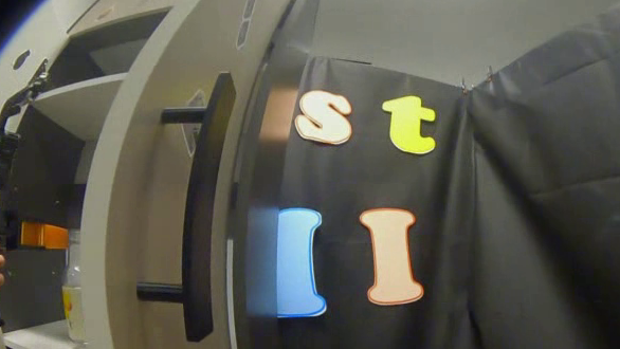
Relative to the camera, pixel <416, 26> sits at a depth of one hundred forty-three centimetres.
Relative to the camera, pixel <314, 180> sits at a depth of ninety-eight centimetres.
Relative to the camera, pixel <231, 163> sits at a depth of thirty-eight centimetres.
Relative to the camera, pixel <598, 32> sits at a depth of sixty-one centimetres.
Relative to the camera, pixel <530, 126> sits at a depth of eighty-three centimetres.
